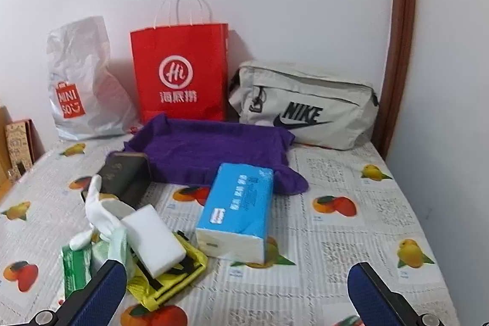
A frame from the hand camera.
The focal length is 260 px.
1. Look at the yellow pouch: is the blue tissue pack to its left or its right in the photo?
right
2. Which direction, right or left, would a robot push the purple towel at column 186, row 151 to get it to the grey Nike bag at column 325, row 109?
right
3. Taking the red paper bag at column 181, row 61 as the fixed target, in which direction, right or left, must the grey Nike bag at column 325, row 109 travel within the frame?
left
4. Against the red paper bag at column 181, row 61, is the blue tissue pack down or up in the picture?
down
